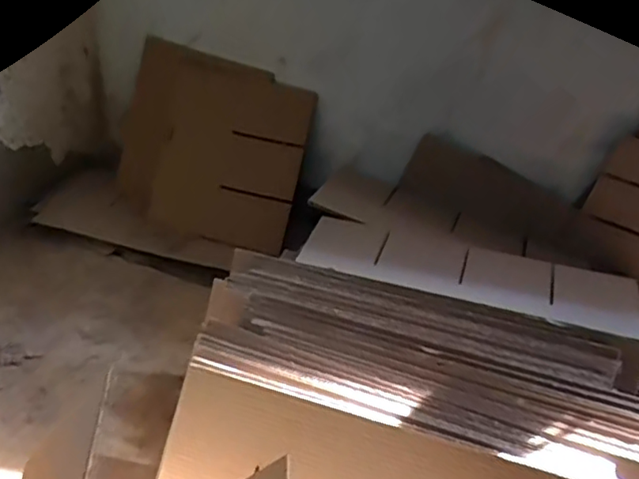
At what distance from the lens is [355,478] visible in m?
0.471

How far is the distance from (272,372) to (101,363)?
234mm

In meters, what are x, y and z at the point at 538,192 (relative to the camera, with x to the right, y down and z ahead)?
(0.273, -0.059, 0.758)

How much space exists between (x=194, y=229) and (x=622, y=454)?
0.586m

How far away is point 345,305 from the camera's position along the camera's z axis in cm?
57.3

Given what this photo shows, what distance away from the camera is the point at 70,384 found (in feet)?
2.033

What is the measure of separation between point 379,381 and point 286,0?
494 mm

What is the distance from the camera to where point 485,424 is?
18.88 inches

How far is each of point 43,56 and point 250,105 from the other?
28.5cm

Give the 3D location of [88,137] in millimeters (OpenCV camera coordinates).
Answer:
(-354, -157, 934)

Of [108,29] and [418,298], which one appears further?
[108,29]

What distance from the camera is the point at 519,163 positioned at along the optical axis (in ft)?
2.368

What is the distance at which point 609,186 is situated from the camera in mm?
724

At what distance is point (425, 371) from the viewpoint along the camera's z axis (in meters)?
0.516

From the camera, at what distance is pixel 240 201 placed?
830mm

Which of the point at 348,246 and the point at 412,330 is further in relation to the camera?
the point at 348,246

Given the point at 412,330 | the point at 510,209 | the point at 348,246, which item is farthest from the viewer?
the point at 510,209

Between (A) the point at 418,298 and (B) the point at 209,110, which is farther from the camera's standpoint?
(B) the point at 209,110

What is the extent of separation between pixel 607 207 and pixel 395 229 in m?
0.265

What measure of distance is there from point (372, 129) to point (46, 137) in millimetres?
461

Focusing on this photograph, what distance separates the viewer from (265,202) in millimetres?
827

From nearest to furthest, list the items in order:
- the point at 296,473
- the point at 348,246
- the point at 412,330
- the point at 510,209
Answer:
the point at 296,473, the point at 412,330, the point at 348,246, the point at 510,209

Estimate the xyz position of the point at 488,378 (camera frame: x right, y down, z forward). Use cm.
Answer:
(14.1, 11.6, 51.0)
